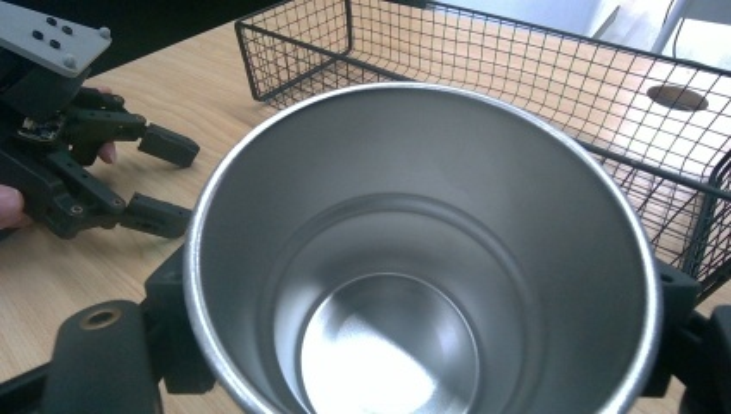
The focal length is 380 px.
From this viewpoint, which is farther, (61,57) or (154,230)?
(154,230)

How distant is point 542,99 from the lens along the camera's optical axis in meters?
0.366

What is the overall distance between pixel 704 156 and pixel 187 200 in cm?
40.9

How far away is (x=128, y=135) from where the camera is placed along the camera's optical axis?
285mm

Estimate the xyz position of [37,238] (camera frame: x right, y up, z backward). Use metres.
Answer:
(-0.234, -0.023, -0.265)

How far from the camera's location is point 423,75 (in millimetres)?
408

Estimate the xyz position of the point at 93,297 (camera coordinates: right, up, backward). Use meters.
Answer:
(-0.167, -0.056, -0.229)

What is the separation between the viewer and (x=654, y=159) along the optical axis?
29.5cm

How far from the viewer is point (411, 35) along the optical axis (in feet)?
1.597

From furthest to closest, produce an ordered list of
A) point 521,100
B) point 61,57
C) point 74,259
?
point 521,100 > point 74,259 > point 61,57

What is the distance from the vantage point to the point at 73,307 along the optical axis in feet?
0.737

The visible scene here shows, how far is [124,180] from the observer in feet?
1.008

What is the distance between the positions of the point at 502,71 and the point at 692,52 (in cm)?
206.6

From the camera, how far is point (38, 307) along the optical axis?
22.6 cm

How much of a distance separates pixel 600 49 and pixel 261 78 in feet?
1.312

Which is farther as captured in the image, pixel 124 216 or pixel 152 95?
pixel 152 95

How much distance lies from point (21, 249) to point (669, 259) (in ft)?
1.402
